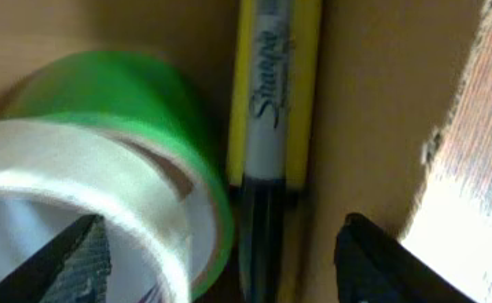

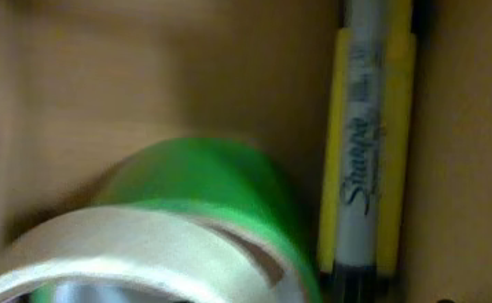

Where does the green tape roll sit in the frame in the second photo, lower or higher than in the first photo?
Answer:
lower
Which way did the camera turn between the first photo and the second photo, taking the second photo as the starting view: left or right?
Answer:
right
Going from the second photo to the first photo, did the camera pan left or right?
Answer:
right
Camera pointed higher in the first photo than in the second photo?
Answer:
no
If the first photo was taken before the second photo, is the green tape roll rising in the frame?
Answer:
no
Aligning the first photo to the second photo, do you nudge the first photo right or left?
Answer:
right
